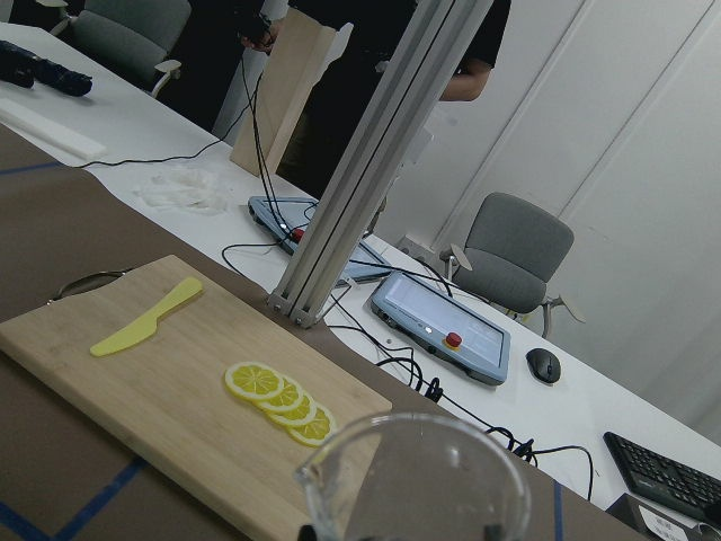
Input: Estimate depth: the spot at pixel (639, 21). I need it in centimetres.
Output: 206.4 centimetres
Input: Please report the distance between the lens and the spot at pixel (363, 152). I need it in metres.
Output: 0.575 metres
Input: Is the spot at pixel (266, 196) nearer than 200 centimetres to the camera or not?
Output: yes
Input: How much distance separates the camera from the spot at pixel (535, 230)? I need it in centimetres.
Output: 209.2 centimetres
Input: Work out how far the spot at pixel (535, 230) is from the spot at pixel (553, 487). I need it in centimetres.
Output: 157.4 centimetres
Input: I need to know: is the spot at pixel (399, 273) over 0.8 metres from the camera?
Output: yes
